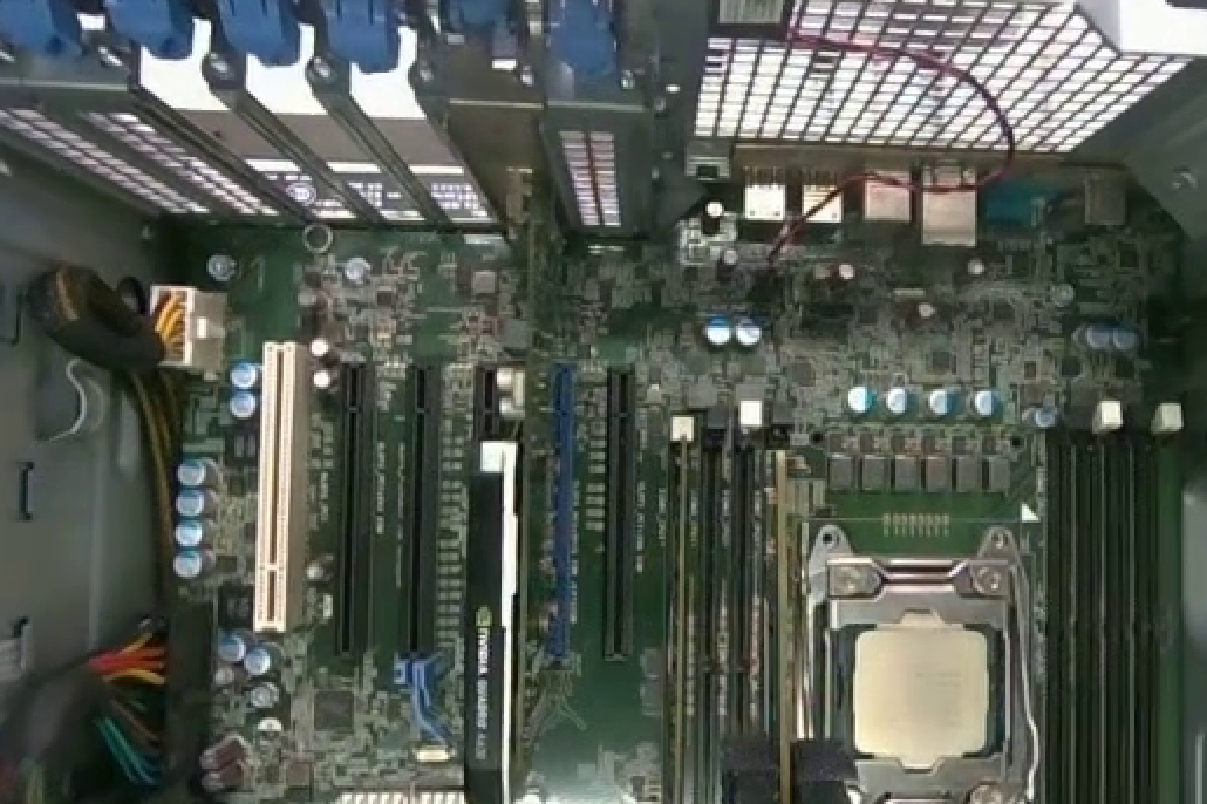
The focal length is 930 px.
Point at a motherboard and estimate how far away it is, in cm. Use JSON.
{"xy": [798, 514], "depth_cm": 29.8}
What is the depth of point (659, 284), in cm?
29.9
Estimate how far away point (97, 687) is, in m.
0.233
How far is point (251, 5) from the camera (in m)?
0.169
